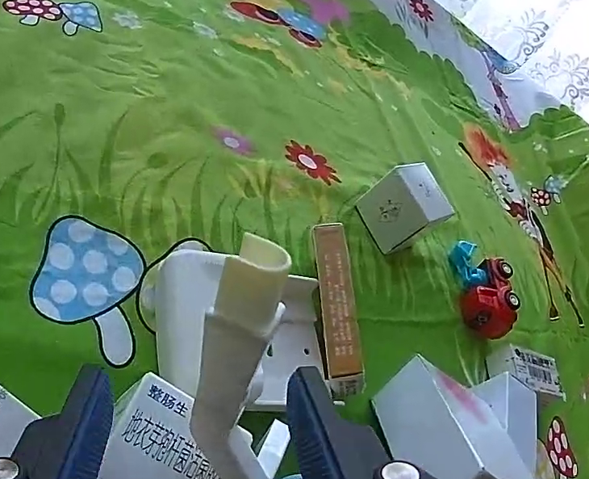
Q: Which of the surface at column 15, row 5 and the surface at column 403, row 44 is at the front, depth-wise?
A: the surface at column 15, row 5
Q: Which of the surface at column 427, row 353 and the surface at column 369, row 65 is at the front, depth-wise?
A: the surface at column 427, row 353
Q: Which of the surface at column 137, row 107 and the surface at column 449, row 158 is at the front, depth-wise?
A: the surface at column 137, row 107
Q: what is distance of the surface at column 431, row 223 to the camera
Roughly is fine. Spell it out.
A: twelve inches
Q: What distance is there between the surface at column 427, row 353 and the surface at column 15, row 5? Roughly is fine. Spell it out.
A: thirteen inches
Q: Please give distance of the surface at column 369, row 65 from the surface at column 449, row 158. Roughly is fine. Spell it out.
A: five inches
